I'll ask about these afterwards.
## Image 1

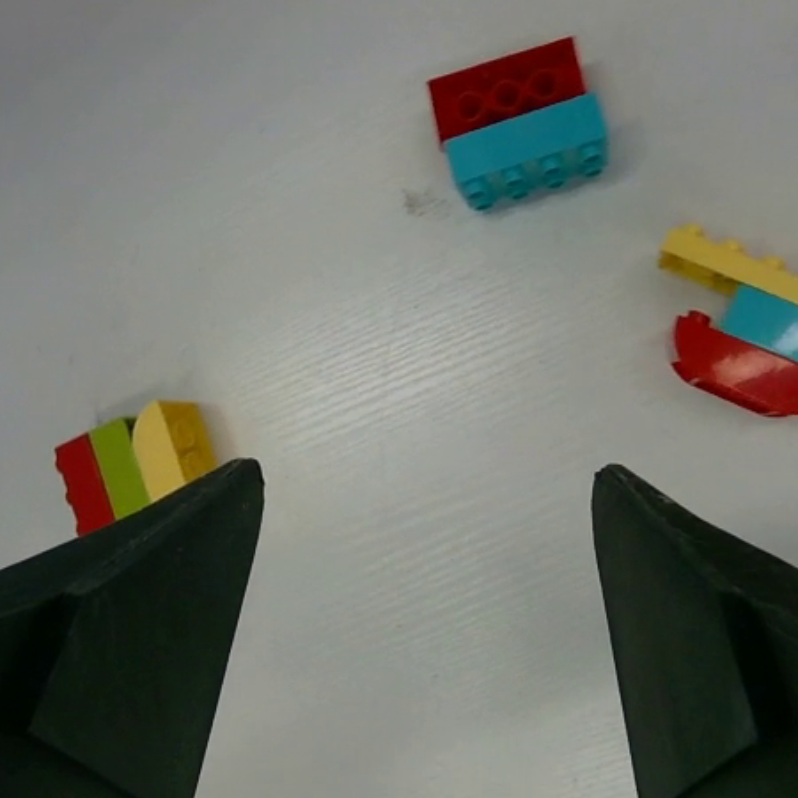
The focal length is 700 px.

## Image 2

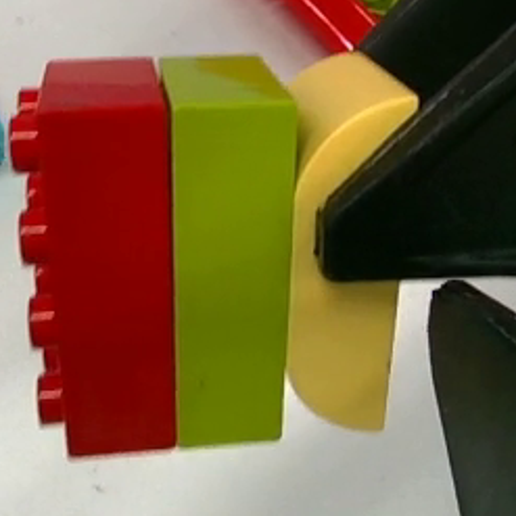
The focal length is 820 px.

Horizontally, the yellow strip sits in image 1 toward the right.
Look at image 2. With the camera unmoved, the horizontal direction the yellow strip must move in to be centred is left.
